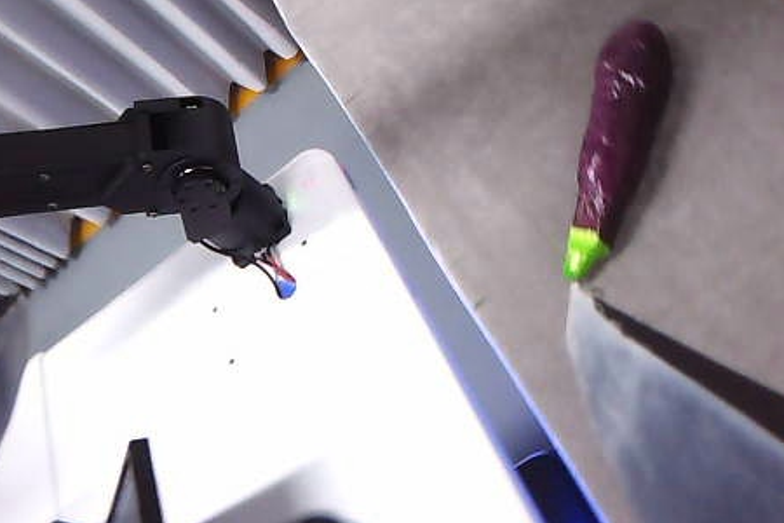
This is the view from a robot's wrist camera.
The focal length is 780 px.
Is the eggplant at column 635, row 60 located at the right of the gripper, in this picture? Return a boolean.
True
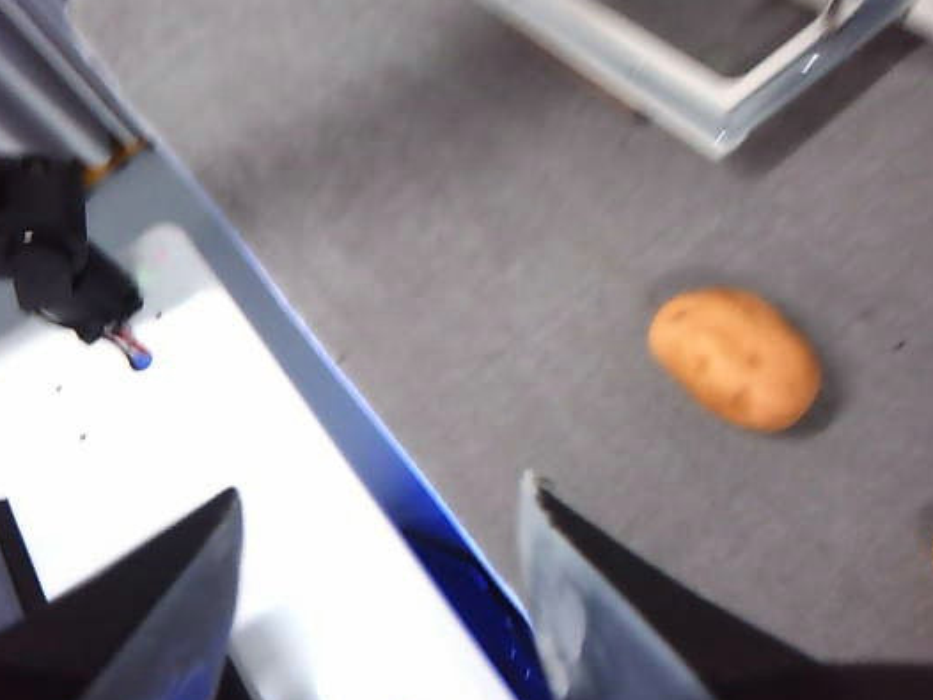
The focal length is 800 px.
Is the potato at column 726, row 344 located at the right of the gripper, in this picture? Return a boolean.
True
